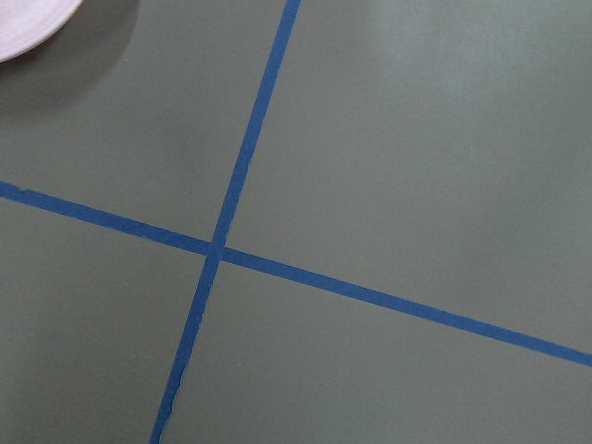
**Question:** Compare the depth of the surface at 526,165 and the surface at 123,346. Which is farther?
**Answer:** the surface at 526,165

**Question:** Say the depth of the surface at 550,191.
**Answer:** 37.6 cm

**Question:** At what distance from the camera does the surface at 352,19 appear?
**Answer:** 35.4 cm

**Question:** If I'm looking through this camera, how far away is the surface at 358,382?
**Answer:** 34.0 cm

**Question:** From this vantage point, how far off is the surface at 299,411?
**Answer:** 33.2 cm

